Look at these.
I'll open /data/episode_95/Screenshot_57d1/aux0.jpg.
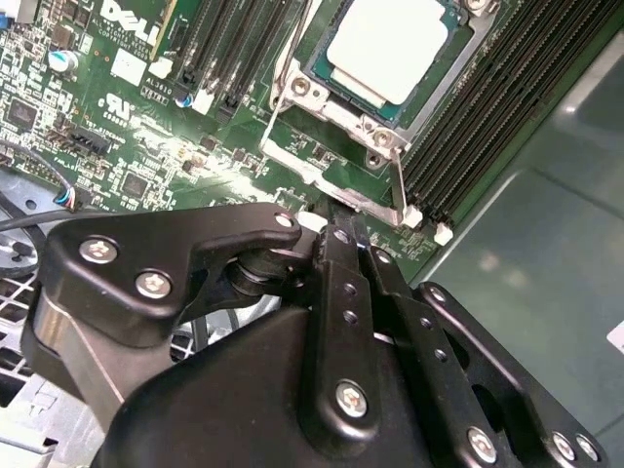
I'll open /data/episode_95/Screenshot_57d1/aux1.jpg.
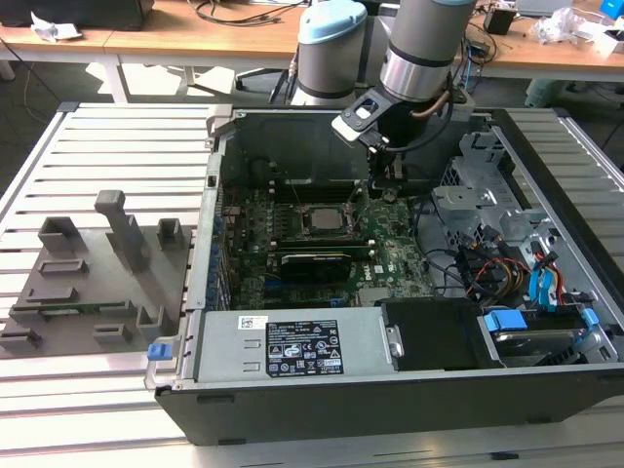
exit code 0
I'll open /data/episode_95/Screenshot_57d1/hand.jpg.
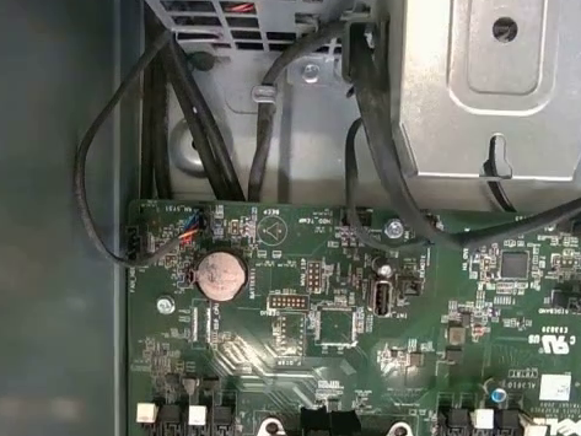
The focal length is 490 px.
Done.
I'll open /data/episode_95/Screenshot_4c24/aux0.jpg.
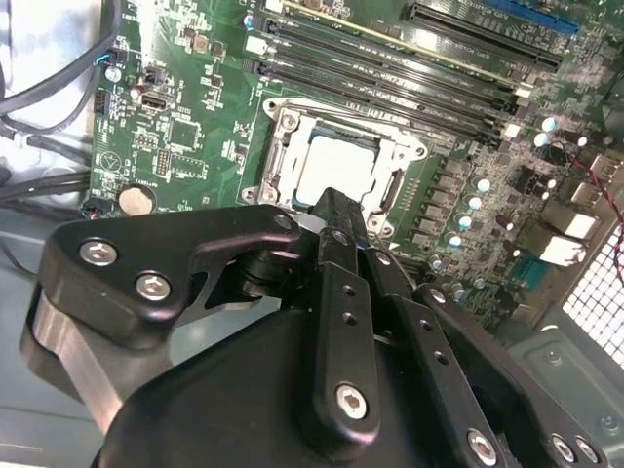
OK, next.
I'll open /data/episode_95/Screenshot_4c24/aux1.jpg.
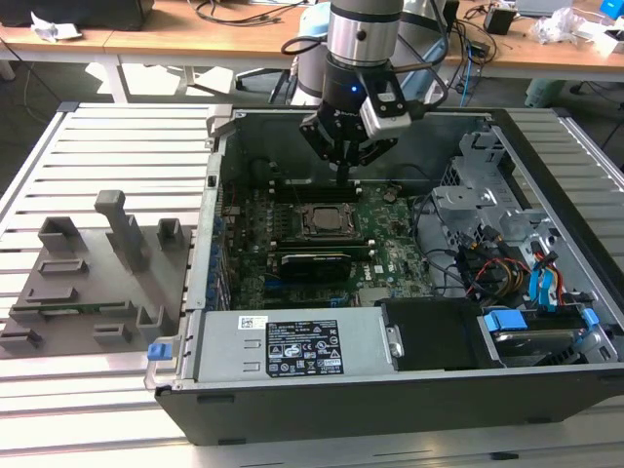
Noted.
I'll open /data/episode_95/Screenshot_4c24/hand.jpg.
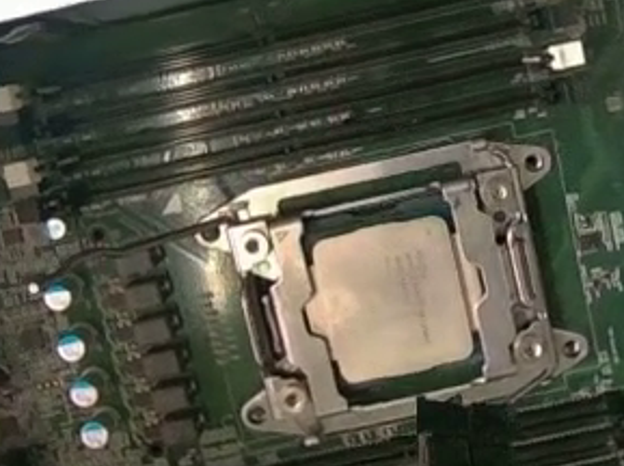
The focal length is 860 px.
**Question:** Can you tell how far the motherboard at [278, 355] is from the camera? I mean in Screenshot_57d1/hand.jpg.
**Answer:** 0.209 meters

